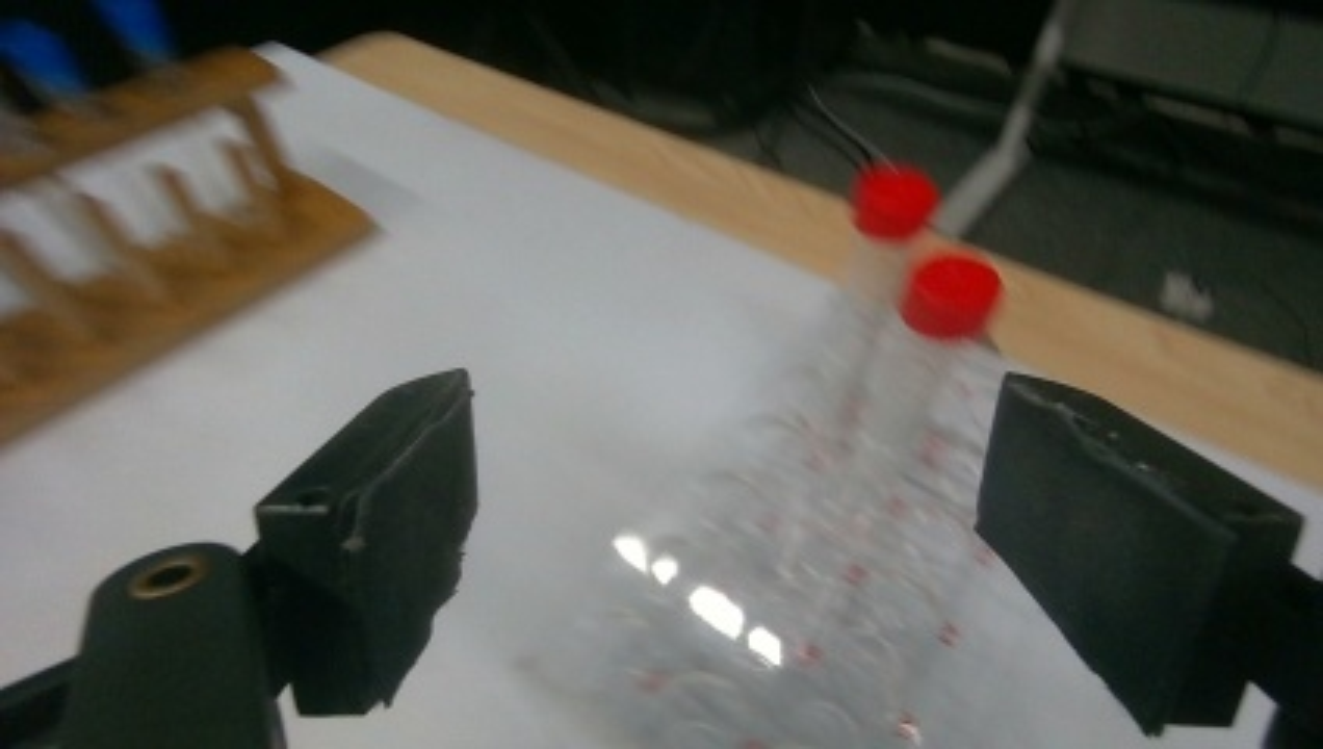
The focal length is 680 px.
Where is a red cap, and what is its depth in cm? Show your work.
Pixel: (953, 291)
Edge pixels: (903, 298), (996, 298)
Size in the image = 996 − 903 = 93 px
True size ≈ 1.9 cm
Depth = focal length × true size / size in the image = 680 × 1.9 / 93 = 13.9 cm
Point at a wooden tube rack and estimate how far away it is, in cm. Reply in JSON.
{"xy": [95, 326], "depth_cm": 29.1}
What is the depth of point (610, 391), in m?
0.30
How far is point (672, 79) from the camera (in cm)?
150.7
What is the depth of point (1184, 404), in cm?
31.2
